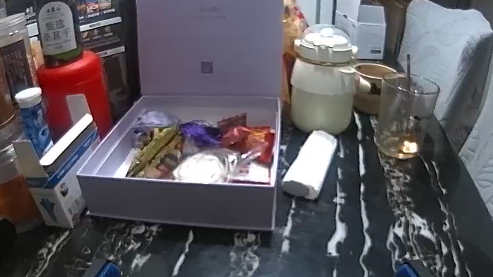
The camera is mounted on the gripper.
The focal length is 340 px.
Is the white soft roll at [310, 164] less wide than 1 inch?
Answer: Nope.
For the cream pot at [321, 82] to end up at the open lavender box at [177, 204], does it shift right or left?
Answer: Left.
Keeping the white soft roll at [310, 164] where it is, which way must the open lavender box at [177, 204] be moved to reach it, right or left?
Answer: Right.
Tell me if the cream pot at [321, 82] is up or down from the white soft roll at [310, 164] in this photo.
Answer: Up.
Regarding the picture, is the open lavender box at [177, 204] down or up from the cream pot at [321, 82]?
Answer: Down.
